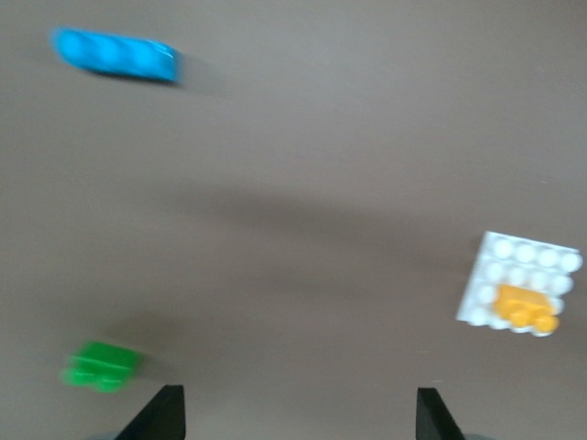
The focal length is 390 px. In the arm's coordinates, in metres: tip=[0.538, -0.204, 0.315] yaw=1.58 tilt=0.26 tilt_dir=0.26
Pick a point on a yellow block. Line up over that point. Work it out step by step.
Yellow block: pixel (522, 308)
Where the gripper would land: (299, 207)
Gap right in the picture ≈ 0.273 m
Gap up in the picture ≈ -0.127 m
Picture right, in the arm's axes = (cos(yaw), sin(yaw)) = (cos(1.58), sin(1.58)) = (-0.009, 1.000)
Picture up, in the arm's axes = (-sin(yaw), cos(yaw)) = (-1.000, -0.009)
Move = gap right · picture right + gap up · picture up = 0.273 · (-0.009, 1.000) + (-0.127) · (-1.000, -0.009) = (0.125, 0.274) m
Target = tip + move = (0.538, -0.204) + (0.125, 0.274) = (0.663, 0.070) m
Length of the move = √(0.125² + 0.274²) = 0.301 m
Lined up before the move (within 0.02 m)? 0.301 ≥ 0.02, so no
